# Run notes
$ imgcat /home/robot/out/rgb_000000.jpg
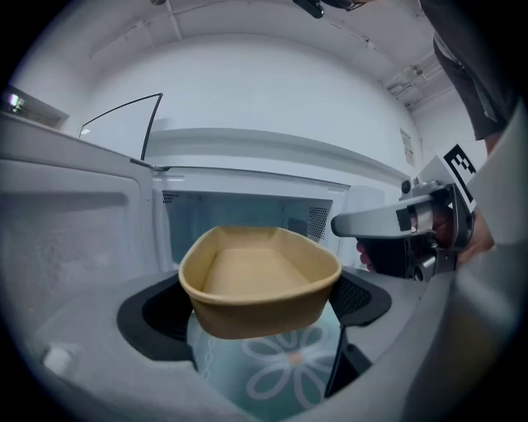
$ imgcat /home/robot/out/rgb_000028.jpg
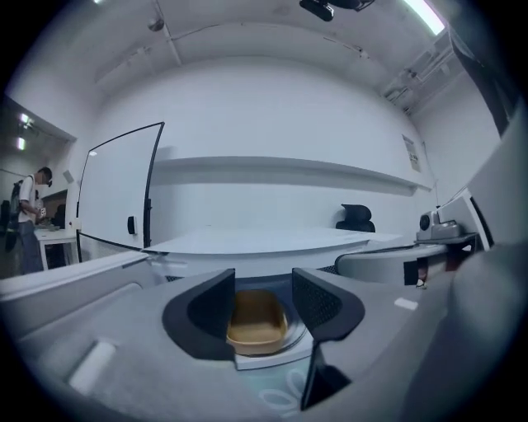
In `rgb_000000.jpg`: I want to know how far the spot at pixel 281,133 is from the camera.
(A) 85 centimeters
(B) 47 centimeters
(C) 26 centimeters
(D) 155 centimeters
A
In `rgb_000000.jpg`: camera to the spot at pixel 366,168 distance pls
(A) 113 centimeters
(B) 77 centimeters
A
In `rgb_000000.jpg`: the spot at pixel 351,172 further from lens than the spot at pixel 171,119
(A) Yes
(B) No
A
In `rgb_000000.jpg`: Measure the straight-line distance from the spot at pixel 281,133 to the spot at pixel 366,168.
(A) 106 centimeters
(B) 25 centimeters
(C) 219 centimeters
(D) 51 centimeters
A
